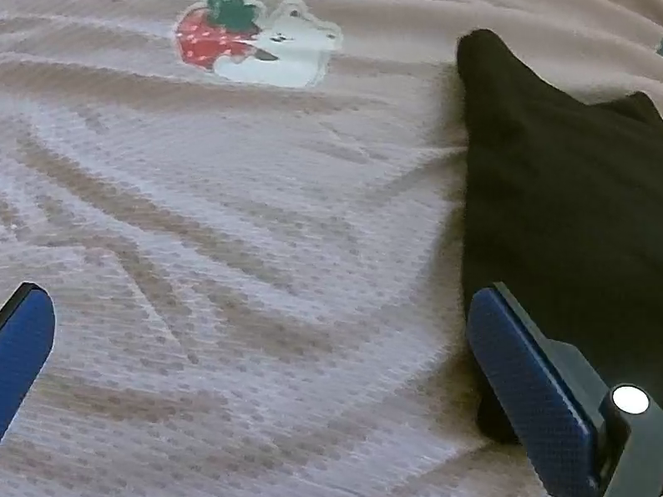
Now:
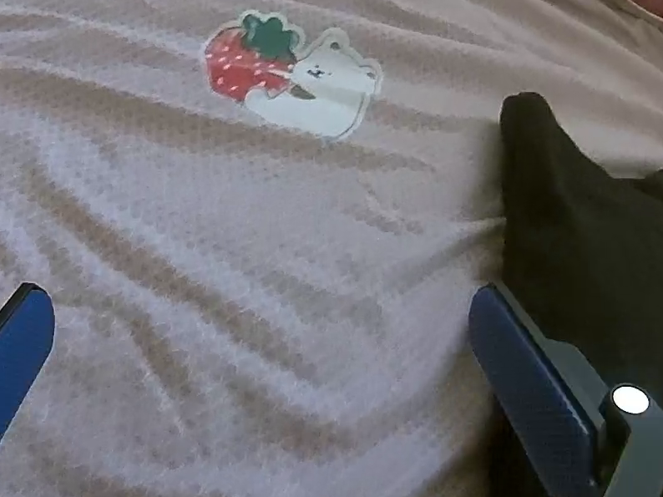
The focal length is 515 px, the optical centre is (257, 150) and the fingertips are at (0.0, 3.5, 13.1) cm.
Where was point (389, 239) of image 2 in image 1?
[354, 166]
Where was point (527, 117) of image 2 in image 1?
[482, 53]
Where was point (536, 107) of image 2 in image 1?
[490, 43]
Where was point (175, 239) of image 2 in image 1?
[156, 184]
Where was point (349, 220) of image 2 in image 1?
[314, 155]
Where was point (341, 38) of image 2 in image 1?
[300, 6]
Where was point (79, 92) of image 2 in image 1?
[64, 76]
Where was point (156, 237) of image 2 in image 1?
[139, 183]
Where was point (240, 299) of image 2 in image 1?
[216, 225]
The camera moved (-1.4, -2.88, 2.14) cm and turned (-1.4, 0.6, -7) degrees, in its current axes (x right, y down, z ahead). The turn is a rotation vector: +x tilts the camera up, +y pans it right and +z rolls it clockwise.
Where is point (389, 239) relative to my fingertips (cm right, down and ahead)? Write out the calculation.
Same point in image 1: (354, 166)
Lens distortion: small
Corrected for the turn = (354, 166) rotated by (1.4, -0.6, 7) degrees = (346, 165)
Shift in y = 165 - 239 = -74 px
Pixels from centre = 165 - 150 = 15 px
Depth = (focal length · move down - pixels from centre · move ahead) / shift = (515 · (-2.88) - 15 · 2.14) / (-74) = (-1483.2 - 32.1) / (-74) = -1515.3 / (-74) = 20.5 cm
Right of the camera ≈ 5.4 cm
Down from the camera ≈ 3.6 cm
Offset = (right, down, depth) - fingertips = (5.4, 3.6, 20.5) - (0.0, 3.5, 13.1) = (5.4, 0.1, 7.4) cm
If I closed now, would that point be between the fingertips? no
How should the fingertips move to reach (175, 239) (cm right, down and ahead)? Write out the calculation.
Same point in image 1: (156, 184)
Lens distortion: small
Corrected for the turn = (156, 184) rotated by (1.4, -0.6, 7) degrees = (148, 159)
Shift in y = 159 - 239 = -80 px
Pixels from centre = 159 - 150 = 9 px
Depth = (focal length · move down - pixels from centre · move ahead) / shift = (515 · (-2.88) - 9 · 2.14) / (-80) = (-1483.2 - 19.26) / (-80) = -1502.46 / (-80) = 18.8 cm
Right of the camera = (x - centre x) · depth / focal length = (175 - 257) · 18.8 / 515 = -3.0 cm
Down from the camera = (y - centre y) · depth / focal length = (239 - 150) · 18.8 / 515 = 3.2 cm
Offset = (right, down, depth) - fingertips = (-3.0, 3.2, 18.8) - (0.0, 3.5, 13.1) = (-3.0, -0.3, 5.7) cm
If I closed now, would that point be between the fingertips? no
